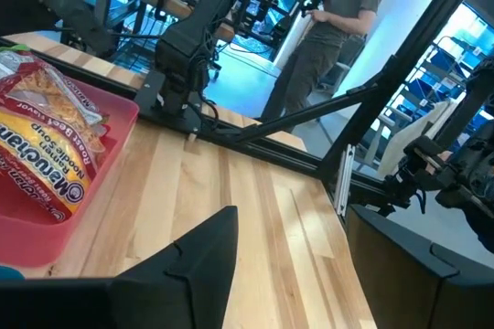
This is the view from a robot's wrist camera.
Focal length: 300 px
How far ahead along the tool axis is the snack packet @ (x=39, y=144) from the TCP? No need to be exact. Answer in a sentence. For the fingertips to be even with the snack packet @ (x=39, y=144), the arm must advance 0.17 m.
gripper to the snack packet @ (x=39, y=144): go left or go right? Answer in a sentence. Measured against the claw, the snack packet @ (x=39, y=144) lies left.
